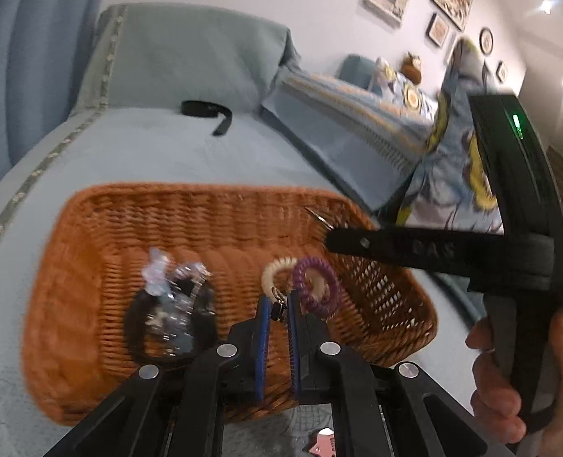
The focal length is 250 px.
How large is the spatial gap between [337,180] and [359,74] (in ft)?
3.00

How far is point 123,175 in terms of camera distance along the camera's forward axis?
33.1 cm

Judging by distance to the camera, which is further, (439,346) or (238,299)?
(439,346)

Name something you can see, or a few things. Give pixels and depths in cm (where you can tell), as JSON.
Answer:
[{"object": "black strap", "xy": [206, 111], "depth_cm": 76.8}, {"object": "orange wicker basket", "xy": [182, 222], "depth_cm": 22.3}, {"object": "patterned folded quilt", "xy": [362, 119], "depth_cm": 53.4}, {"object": "cream coil bracelet", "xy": [274, 273]}, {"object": "purple coil bracelet", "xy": [315, 283]}]

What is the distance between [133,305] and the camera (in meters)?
0.14

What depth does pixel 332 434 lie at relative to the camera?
12.5 centimetres

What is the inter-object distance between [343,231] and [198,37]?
97.0 cm

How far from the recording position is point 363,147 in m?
0.51

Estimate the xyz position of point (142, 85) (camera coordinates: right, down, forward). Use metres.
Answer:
(-0.501, -0.528, 0.709)

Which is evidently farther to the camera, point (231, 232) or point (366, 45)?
point (366, 45)

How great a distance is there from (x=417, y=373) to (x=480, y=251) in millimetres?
51

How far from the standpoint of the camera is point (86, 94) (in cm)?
61.1

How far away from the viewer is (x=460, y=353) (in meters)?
0.24

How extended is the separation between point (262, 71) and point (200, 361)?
1.05m

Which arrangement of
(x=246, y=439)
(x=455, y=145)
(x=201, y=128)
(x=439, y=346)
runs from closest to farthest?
(x=246, y=439), (x=439, y=346), (x=455, y=145), (x=201, y=128)

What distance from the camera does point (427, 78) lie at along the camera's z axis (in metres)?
1.35

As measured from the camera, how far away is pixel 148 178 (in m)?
0.34

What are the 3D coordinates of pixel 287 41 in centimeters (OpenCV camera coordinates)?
(2.6, -83.0, 89.2)
